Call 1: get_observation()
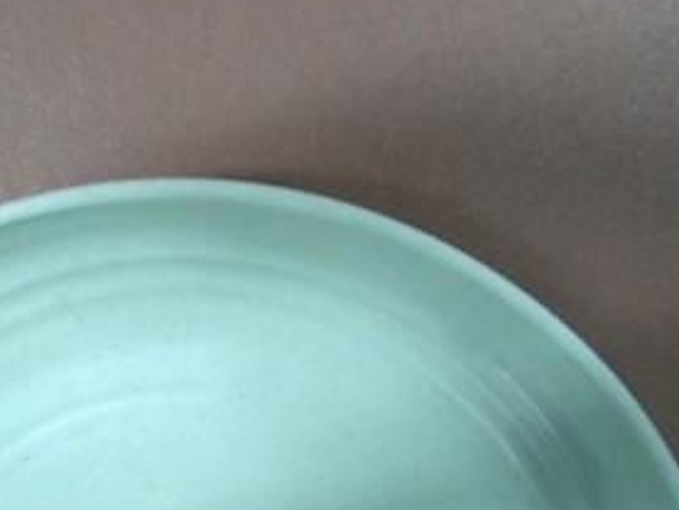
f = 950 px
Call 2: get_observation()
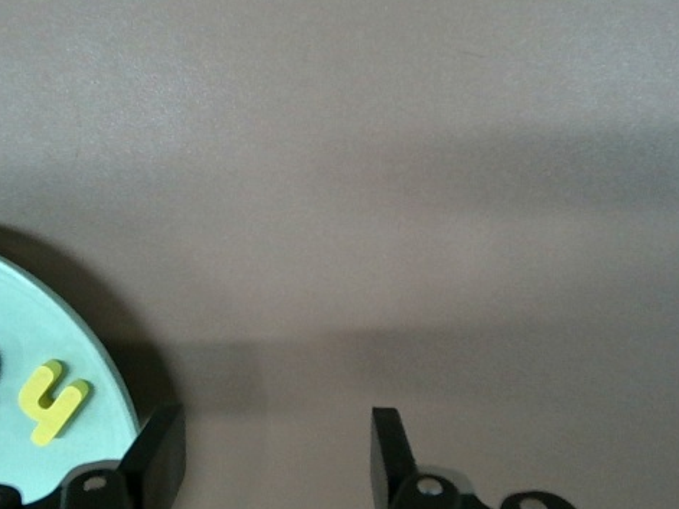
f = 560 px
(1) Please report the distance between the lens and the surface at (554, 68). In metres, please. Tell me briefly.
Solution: Approximately 0.211 m.
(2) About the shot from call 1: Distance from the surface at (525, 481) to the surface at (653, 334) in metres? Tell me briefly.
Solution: It comes to 0.038 m.
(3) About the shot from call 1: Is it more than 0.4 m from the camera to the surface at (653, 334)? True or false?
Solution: False
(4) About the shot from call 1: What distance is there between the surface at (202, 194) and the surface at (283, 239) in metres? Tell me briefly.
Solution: Roughly 0.018 m.
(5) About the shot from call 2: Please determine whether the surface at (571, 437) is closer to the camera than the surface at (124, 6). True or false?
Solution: False
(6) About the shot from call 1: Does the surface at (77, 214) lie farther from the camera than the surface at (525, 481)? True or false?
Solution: False
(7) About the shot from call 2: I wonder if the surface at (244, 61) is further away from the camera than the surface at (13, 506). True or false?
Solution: True
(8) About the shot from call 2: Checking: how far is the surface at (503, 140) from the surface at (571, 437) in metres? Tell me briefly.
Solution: Roughly 0.128 m.
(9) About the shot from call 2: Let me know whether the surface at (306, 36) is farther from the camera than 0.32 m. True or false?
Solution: False
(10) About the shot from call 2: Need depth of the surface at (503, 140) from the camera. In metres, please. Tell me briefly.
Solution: Estimated at 0.217 m.
